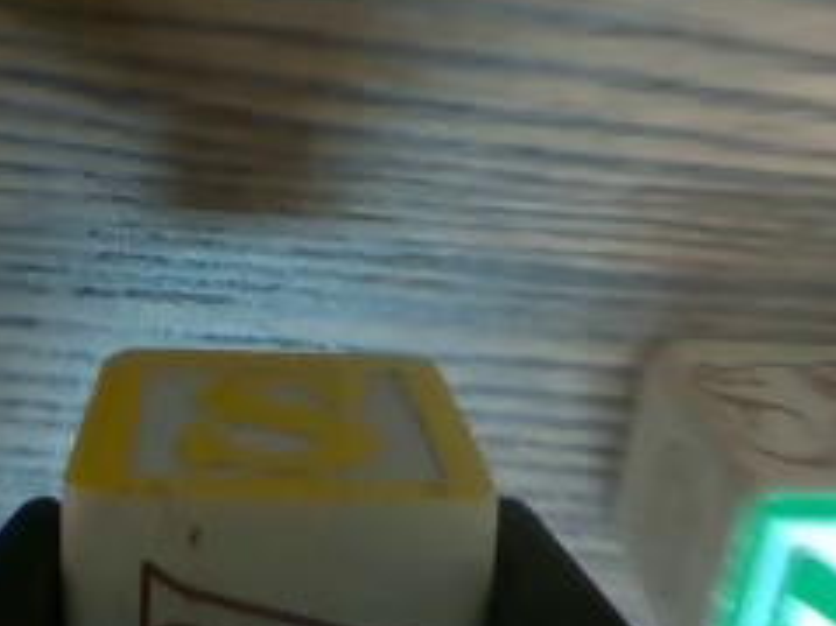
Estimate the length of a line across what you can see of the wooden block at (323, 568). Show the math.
Physical size ≈ 3.0 cm
Endpoints: (64, 568), (491, 568)
Size in pixels = 491 - 64 = 427 px
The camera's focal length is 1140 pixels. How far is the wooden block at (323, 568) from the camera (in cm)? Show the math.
Distance from the camera = focal length · physical size / size in pixels = 1140 · 3.0 / 427 = 8.0 cm
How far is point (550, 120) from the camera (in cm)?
12.9
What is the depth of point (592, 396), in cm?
14.3
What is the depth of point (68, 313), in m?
0.137
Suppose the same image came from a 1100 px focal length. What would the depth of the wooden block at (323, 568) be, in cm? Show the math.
Distance from the camera = focal length · physical size / size in pixels = 1100 · 3.0 / 427 = 7.7 cm
